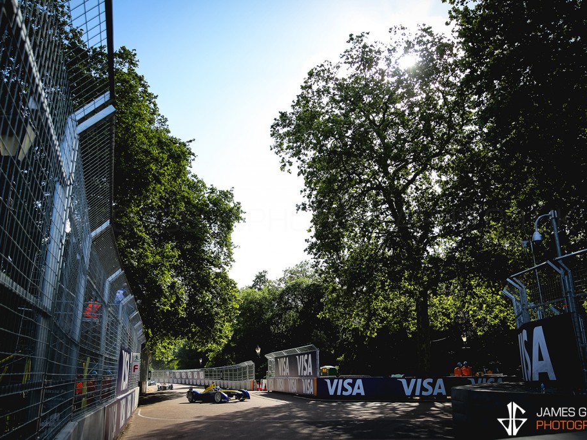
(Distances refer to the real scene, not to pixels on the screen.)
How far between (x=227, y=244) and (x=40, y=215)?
24.1m

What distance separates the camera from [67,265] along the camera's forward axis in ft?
12.6

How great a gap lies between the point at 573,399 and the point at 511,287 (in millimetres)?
15372

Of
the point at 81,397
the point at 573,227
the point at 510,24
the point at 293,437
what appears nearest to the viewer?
the point at 81,397

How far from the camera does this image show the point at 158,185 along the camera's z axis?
18837mm

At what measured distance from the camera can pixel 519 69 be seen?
42.4ft

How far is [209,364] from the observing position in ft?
213

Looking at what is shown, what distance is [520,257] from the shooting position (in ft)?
63.6

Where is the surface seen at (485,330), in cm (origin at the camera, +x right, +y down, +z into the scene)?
(1604, 926, 3641)

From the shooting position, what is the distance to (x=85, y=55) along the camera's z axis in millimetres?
3579

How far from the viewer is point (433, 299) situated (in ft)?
81.8

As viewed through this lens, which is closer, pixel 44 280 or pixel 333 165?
pixel 44 280

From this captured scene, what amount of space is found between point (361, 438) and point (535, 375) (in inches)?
147

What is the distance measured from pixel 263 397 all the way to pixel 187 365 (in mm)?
59284

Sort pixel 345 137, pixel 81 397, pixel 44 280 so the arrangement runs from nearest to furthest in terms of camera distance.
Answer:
pixel 44 280 < pixel 81 397 < pixel 345 137

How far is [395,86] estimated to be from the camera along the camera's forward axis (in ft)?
66.6

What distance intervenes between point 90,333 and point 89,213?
1.55 metres

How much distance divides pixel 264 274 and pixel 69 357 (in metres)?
65.0

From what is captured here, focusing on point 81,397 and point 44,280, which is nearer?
point 44,280

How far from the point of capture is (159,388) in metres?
44.0

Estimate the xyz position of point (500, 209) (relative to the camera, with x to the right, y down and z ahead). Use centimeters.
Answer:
(849, -42, 1788)

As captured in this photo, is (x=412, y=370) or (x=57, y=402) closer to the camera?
(x=57, y=402)

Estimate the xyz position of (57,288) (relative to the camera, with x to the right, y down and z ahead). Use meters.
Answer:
(-1.82, 0.53, 3.44)
